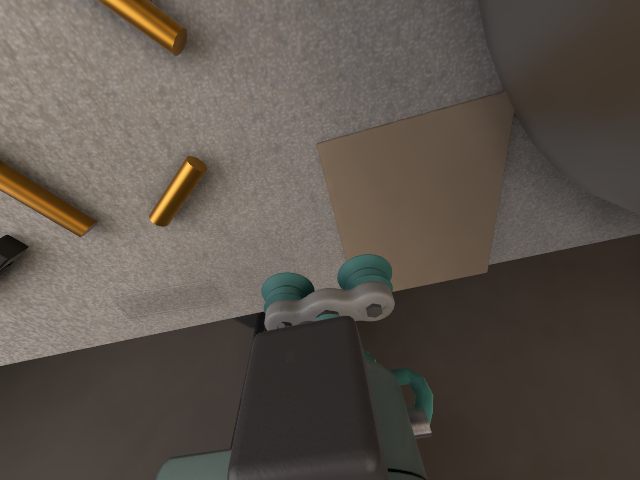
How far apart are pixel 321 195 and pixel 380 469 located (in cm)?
23.6

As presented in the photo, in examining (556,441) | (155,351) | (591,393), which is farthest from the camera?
(155,351)

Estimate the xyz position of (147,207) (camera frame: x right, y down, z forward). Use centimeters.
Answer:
(-18.3, -3.5, 26.6)

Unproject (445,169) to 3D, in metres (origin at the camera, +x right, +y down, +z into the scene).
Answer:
(0.126, -0.071, 0.251)

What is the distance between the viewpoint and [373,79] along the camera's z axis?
0.208m

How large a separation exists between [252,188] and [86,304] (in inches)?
11.85

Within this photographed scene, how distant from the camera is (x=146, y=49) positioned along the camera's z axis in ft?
0.628

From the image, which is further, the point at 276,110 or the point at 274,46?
the point at 276,110

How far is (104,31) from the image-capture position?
18.5 centimetres

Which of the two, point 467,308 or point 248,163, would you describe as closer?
point 248,163

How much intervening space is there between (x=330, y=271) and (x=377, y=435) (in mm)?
275

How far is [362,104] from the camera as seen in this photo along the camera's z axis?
0.218 meters

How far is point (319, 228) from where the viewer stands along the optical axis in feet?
0.947

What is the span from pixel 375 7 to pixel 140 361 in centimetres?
173.1

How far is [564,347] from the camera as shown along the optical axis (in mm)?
892

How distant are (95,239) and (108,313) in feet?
0.439

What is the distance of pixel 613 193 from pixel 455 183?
0.120 meters

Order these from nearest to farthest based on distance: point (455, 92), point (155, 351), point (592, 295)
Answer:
point (455, 92) < point (592, 295) < point (155, 351)

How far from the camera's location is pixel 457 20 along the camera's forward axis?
0.189m

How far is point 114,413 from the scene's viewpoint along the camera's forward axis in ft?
3.703

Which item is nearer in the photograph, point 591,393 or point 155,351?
point 591,393

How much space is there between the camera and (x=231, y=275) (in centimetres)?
32.4

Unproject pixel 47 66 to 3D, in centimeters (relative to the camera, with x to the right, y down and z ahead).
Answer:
(-21.3, -13.5, 19.5)
